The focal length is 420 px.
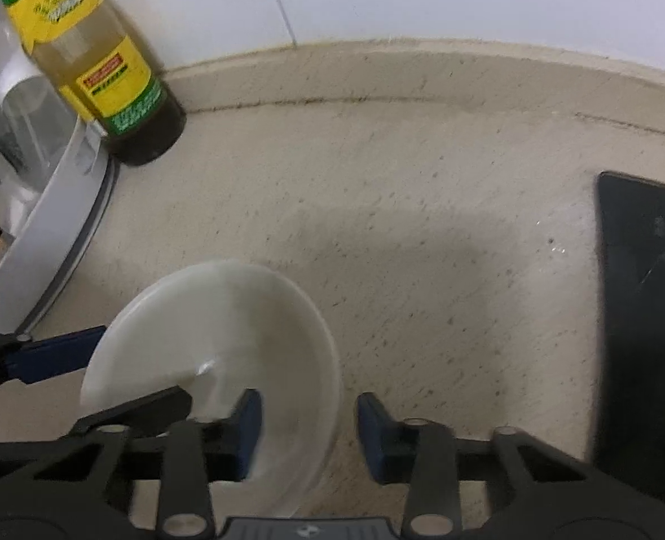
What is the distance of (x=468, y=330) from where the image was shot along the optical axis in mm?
183

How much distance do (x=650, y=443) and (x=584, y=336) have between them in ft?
0.20

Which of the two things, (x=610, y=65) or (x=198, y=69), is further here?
(x=198, y=69)

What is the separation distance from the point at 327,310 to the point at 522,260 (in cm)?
10.1

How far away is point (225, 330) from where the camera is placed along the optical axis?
17.7 centimetres

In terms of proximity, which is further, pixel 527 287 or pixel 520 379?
pixel 527 287

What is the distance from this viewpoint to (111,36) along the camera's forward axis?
238 mm

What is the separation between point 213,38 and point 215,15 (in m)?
0.02

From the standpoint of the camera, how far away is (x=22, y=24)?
0.627 ft

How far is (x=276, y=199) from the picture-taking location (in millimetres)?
258

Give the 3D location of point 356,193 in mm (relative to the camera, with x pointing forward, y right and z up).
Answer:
(244, 14, 45)

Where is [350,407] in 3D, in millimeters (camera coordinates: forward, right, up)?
(178, 8, -60)

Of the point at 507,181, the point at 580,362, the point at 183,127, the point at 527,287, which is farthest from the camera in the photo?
the point at 183,127

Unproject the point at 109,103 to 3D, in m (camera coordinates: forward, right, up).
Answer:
(0.265, -0.164, 0.128)

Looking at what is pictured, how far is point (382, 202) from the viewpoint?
23.6 centimetres

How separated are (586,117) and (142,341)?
0.30 metres

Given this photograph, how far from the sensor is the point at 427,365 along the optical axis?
18.0cm

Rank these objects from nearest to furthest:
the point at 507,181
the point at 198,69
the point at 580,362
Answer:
1. the point at 580,362
2. the point at 507,181
3. the point at 198,69

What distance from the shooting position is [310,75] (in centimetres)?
28.5

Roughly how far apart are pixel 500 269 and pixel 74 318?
0.27 metres

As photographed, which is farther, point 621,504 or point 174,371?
point 174,371

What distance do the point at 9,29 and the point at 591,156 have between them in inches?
19.72

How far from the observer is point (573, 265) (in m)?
0.19
